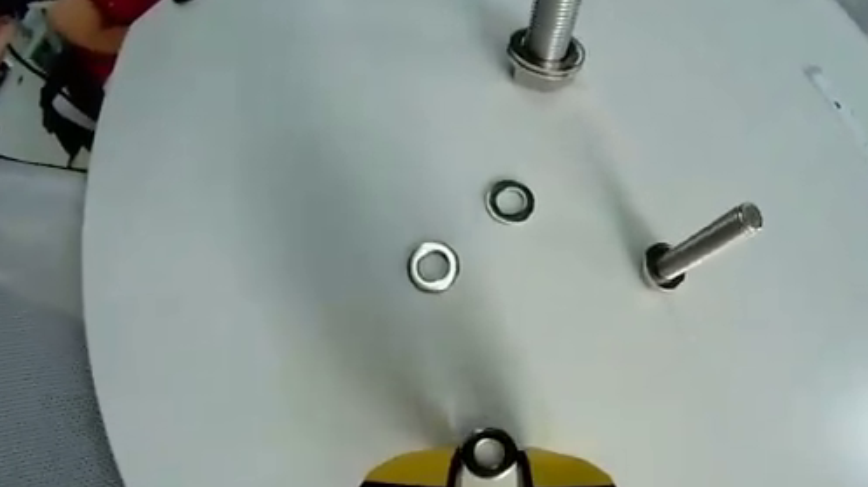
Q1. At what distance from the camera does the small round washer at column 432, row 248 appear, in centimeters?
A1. 14.0 cm

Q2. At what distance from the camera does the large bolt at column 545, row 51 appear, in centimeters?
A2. 13.7 cm

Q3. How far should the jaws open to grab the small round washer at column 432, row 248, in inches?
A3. 0.7 in

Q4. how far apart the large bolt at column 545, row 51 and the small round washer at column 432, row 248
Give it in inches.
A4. 4.0 in

